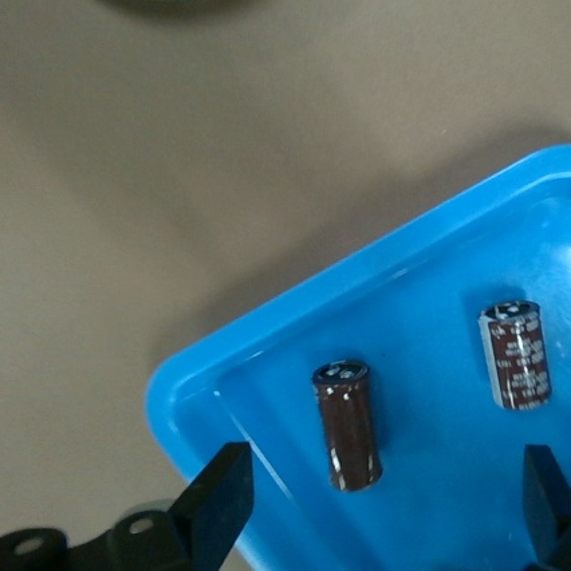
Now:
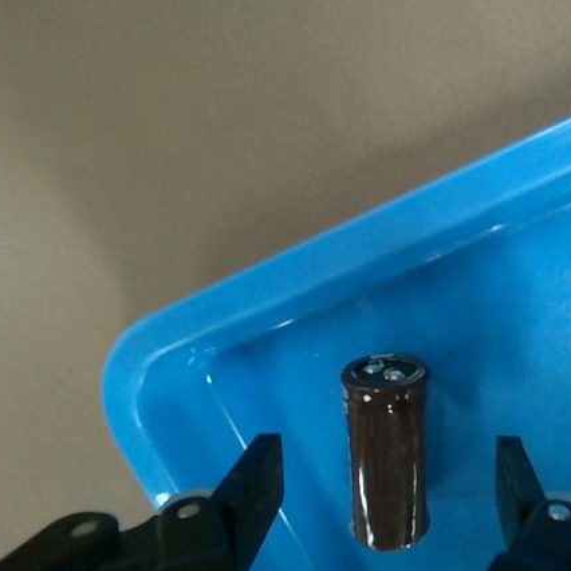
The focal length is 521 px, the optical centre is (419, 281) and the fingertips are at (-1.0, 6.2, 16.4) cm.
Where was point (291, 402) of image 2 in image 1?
[277, 401]
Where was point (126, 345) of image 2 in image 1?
[158, 377]
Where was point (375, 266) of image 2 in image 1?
[325, 308]
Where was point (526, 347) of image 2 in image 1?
[432, 345]
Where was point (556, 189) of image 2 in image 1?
[436, 247]
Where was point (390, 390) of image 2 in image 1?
[345, 384]
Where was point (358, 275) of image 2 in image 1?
[314, 315]
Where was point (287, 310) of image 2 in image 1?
[269, 341]
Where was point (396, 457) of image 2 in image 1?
[354, 428]
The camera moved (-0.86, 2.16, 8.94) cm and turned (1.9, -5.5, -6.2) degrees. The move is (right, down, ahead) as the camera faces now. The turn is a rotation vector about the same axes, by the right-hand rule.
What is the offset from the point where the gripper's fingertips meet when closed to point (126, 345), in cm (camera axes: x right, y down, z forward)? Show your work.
In image 1: (158, 377)
Lens distortion: small
With the camera's turn undone = (158, 377) rotated by (-1.9, 5.5, 6.2) degrees = (207, 365)
Parallax in x = 207 - 126 = 81 px
Pixels from centre = 207 - 419 = -212 px
Depth = (focal length · move right - pixels from centre · move ahead) / parallax = (521 · (-0.86) - (-212) · 8.94) / 81 = (-448.06 - (-1895.28)) / 81 = 1447.22 / 81 = 17.9 cm
Right of the camera = (x - centre x) · depth / focal length = (126 - 419) · 17.9 / 521 = -10.1 cm
Down from the camera = (y - centre y) · depth / focal length = (345 - 281) · 17.9 / 521 = 2.2 cm
From the fingertips = (right, down, depth) - fingertips = (-10.1, 2.2, 17.9) - (-1.0, 6.2, 16.4) = (-9.1, -4.0, 1.5) cm
If I closed now, would that point be between the fingertips? no
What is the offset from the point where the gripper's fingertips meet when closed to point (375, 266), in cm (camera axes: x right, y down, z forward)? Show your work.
In image 1: (325, 308)
Lens distortion: small
With the camera's turn undone = (325, 308) rotated by (-1.9, 5.5, 6.2) degrees = (372, 317)
Parallax in y = 317 - 266 = 51 px
Pixels from centre = 317 - 281 = 36 px
Depth = (focal length · move down - pixels from centre · move ahead) / parallax = (521 · 2.16 - 36 · 8.94) / 51 = (1125.36 - 321.84) / 51 = 803.52 / 51 = 15.8 cm
Right of the camera = (x - centre x) · depth / focal length = (375 - 419) · 15.8 / 521 = -1.3 cm
Down from the camera = (y - centre y) · depth / focal length = (266 - 281) · 15.8 / 521 = -0.5 cm
From the fingertips = (right, down, depth) - fingertips = (-1.3, -0.5, 15.8) - (-1.0, 6.2, 16.4) = (-0.3, -6.7, -0.6) cm
If I closed now, would that point be between the fingertips? no
